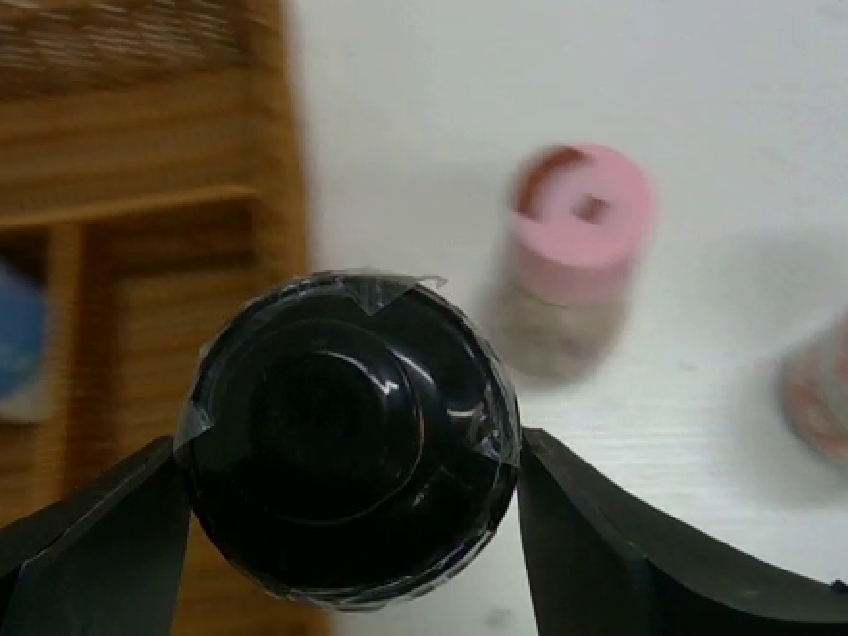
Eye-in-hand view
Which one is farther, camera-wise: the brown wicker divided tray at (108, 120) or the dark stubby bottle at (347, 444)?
The brown wicker divided tray.
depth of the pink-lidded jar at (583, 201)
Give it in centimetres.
About 24.4 centimetres.
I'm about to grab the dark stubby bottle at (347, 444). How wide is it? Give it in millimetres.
About 60 millimetres.
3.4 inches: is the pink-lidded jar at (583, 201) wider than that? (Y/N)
N.
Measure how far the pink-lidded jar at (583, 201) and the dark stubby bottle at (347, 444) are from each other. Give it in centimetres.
About 15.1 centimetres.
